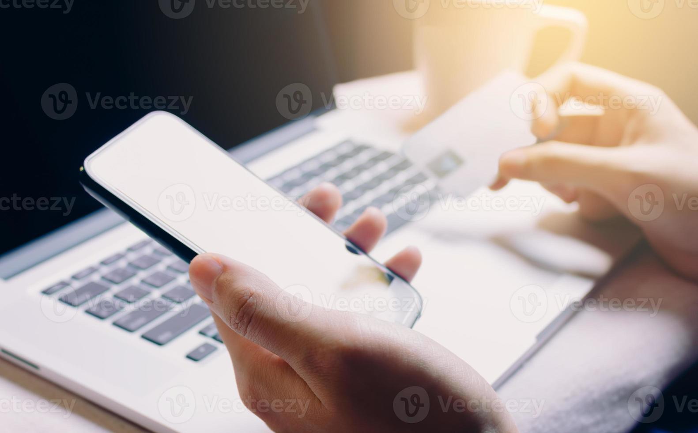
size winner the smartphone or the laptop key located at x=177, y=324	The smartphone
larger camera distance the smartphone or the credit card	The credit card
